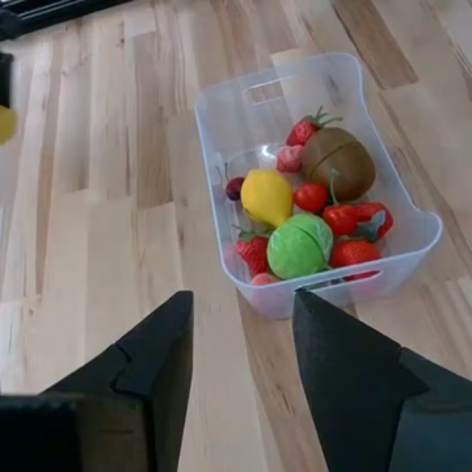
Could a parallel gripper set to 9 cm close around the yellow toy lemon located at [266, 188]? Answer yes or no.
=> yes
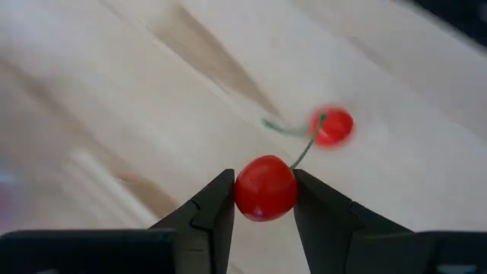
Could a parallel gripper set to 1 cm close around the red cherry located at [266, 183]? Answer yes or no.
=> no
